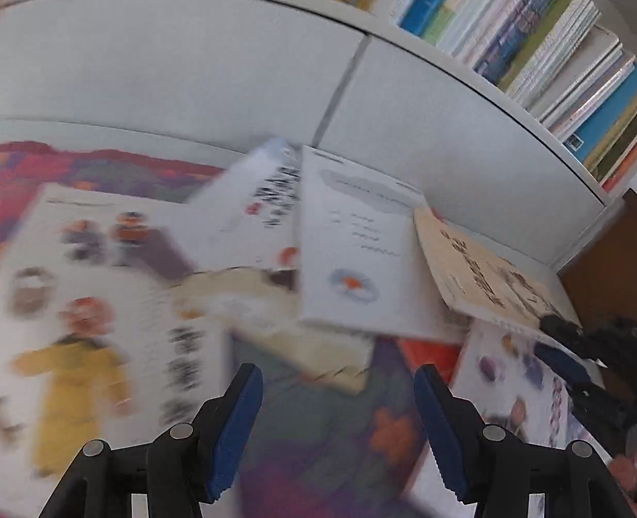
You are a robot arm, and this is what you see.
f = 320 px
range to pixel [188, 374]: 151 millimeters
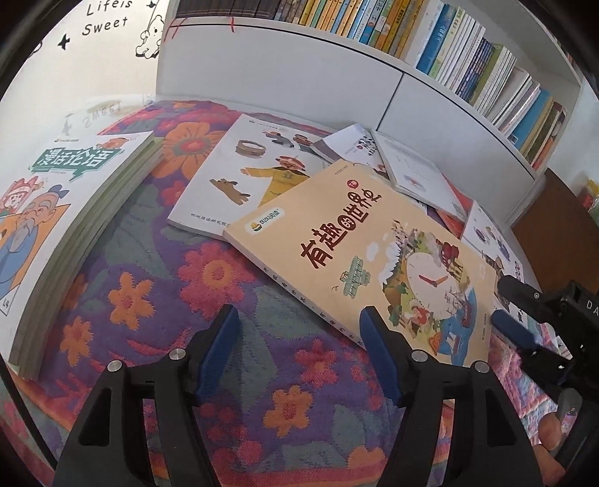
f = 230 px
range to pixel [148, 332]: 94 millimeters
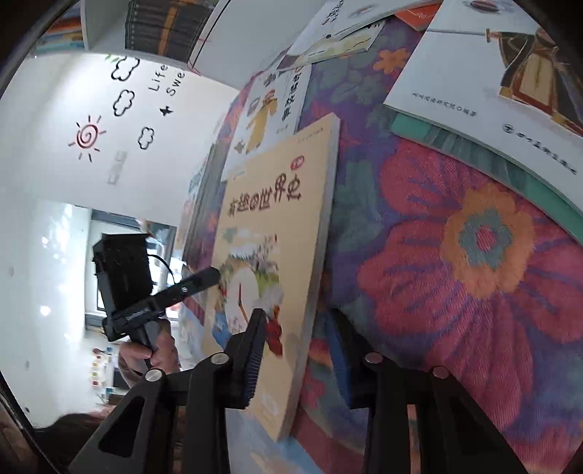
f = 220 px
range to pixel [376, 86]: 112 millimeters
